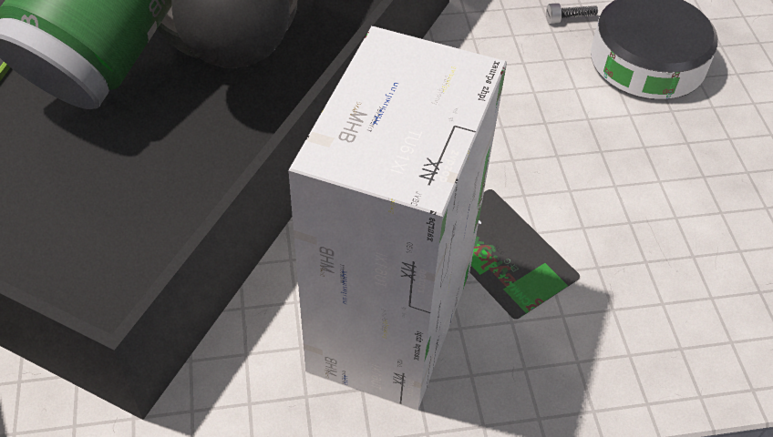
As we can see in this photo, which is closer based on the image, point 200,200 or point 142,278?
point 142,278

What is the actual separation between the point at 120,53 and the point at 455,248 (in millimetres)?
263

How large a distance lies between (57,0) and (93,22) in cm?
2.3

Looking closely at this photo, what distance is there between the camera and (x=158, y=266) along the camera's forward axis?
545 mm

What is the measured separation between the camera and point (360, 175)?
14.61 inches

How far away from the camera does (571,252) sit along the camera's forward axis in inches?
22.22

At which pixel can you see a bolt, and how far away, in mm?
(561, 13), 688 mm

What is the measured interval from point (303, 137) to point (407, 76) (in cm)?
14.7

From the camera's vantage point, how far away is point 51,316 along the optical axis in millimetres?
438

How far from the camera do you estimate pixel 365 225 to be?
38.2cm

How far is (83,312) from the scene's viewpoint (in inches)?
20.62

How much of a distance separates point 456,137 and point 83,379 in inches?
9.69

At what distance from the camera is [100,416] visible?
48.8cm

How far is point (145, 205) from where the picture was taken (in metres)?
0.574

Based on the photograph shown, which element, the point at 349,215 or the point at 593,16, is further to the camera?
the point at 593,16

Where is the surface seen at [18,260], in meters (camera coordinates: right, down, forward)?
(-0.221, 0.025, 0.545)

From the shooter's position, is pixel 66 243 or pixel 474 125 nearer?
pixel 474 125

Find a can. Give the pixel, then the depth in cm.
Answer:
(654, 47), 63.2 cm

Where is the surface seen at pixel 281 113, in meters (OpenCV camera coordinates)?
(-0.073, -0.073, 0.627)
